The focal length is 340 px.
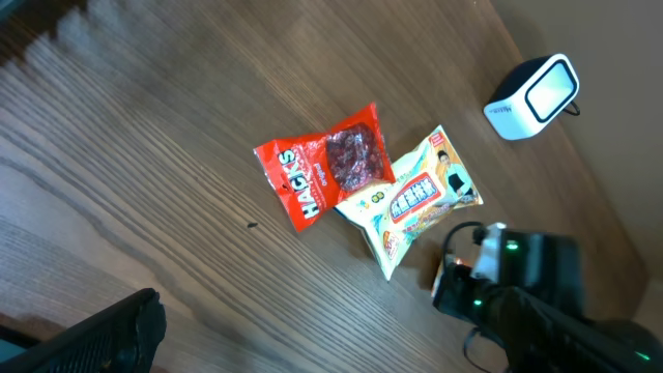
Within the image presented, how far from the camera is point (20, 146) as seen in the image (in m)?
0.309

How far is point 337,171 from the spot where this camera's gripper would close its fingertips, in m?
0.325

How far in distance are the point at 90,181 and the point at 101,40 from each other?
140 mm

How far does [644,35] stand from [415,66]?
12.95 inches

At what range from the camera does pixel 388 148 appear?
1.610 ft

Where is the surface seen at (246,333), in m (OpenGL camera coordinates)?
(-0.108, -0.183, -0.420)

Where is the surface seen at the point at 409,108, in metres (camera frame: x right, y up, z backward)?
(0.115, 0.118, -0.501)

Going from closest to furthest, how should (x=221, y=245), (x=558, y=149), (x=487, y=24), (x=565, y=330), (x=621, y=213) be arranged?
(x=565, y=330) < (x=221, y=245) < (x=487, y=24) < (x=558, y=149) < (x=621, y=213)

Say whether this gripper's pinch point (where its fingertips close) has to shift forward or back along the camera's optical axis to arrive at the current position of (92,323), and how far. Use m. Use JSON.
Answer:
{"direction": "back", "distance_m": 0.024}

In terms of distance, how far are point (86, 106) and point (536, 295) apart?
47.4cm

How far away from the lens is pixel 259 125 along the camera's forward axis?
1.327 ft

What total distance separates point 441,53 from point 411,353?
1.582 ft

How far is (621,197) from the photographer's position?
2.446 ft

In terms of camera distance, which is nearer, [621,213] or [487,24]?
[487,24]

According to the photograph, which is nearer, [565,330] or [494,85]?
[565,330]

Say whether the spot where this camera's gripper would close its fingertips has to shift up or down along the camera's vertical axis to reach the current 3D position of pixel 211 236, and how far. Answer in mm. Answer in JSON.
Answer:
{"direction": "down", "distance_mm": 24}

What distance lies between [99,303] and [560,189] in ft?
2.625

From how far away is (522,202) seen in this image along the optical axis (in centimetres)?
63.6

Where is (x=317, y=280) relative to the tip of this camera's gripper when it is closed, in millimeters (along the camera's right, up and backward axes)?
(-19, -93, -362)

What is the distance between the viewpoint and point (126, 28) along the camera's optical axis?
33.6cm

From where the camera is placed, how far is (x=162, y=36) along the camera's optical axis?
35.1cm

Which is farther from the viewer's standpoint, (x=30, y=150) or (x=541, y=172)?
(x=541, y=172)

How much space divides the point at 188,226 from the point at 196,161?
74 mm

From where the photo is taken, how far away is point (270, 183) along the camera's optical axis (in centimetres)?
41.7

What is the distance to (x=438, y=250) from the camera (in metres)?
0.551

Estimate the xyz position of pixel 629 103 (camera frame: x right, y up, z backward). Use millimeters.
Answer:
(510, 145, -571)

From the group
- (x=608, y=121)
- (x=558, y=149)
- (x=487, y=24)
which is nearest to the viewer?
(x=487, y=24)
